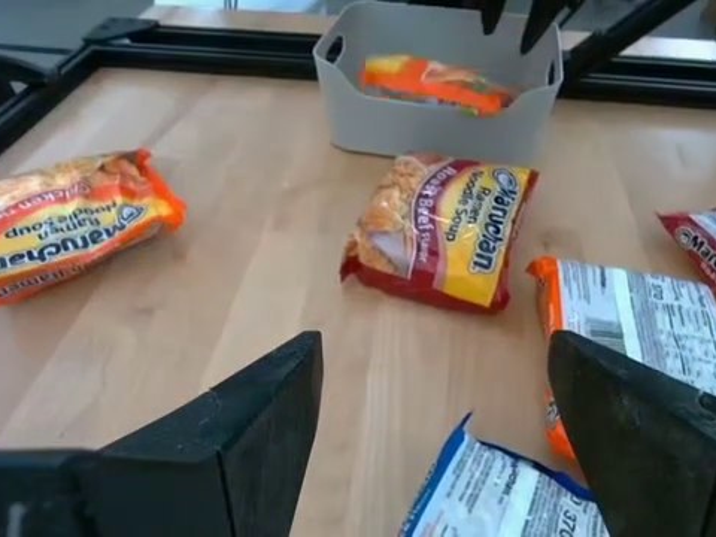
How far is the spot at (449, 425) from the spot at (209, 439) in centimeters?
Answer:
21.3
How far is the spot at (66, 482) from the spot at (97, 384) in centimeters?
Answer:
27.9
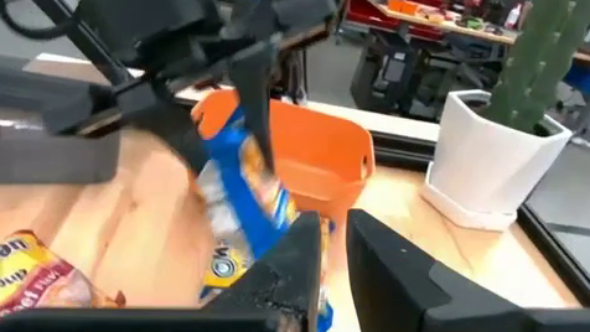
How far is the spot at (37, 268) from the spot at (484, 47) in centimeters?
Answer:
393.2
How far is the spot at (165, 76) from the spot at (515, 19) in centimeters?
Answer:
354.9
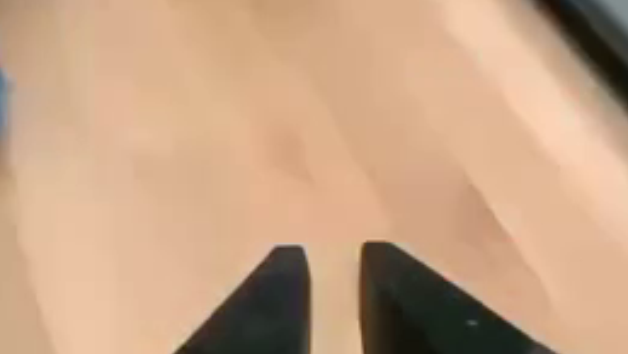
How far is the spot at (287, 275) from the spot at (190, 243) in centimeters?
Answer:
19.4
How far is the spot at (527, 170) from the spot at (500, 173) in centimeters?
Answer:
1.4
